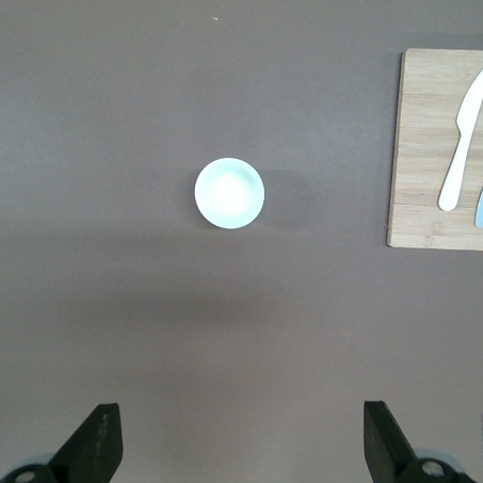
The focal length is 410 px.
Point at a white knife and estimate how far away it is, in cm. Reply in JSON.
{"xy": [466, 117], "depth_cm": 49.2}
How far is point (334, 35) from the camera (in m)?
0.496
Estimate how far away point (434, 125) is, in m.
0.496
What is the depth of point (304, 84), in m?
0.506
